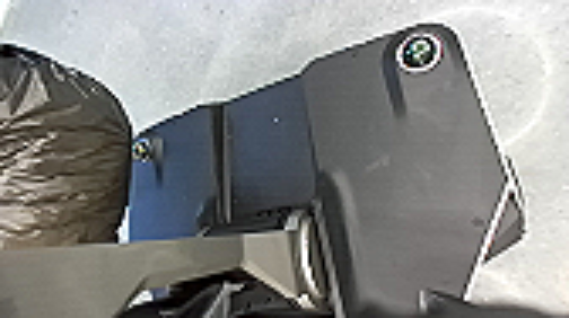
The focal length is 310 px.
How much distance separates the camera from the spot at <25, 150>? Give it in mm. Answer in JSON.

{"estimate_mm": 282}

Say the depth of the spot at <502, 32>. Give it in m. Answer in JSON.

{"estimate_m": 0.613}

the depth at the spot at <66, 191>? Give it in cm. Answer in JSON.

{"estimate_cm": 30.5}

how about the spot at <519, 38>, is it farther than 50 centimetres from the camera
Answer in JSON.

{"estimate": true}

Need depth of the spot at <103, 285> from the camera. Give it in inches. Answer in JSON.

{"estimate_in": 6.8}

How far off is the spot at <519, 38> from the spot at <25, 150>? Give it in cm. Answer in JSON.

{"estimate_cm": 80.5}

